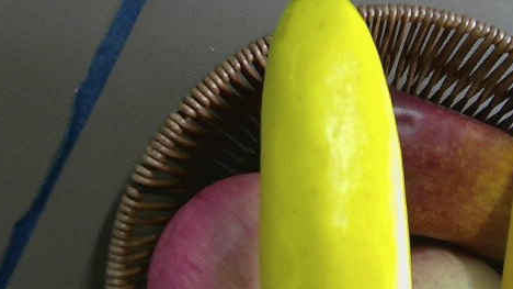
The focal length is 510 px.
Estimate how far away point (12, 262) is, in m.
0.234
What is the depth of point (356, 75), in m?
0.123
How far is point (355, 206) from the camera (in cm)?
11.2
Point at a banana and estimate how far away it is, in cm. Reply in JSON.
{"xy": [333, 223], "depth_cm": 11.1}
